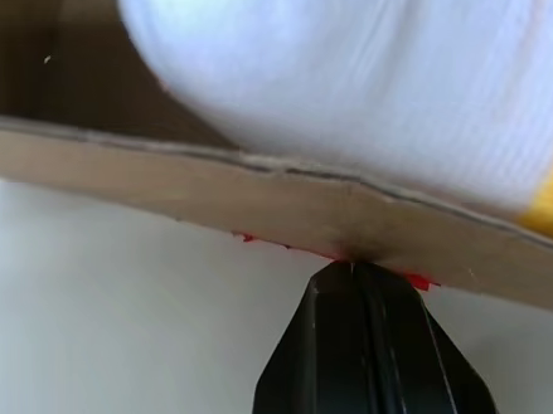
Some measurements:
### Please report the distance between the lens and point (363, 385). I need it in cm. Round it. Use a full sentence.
As far as I can tell, point (363, 385) is 6 cm from the camera.

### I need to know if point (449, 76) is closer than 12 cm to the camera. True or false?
True.

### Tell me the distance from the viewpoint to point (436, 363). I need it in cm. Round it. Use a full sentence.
The range from the camera to point (436, 363) is 6 cm.

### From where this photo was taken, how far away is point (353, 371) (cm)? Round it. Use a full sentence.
The z-distance from the camera to point (353, 371) is 6 cm.

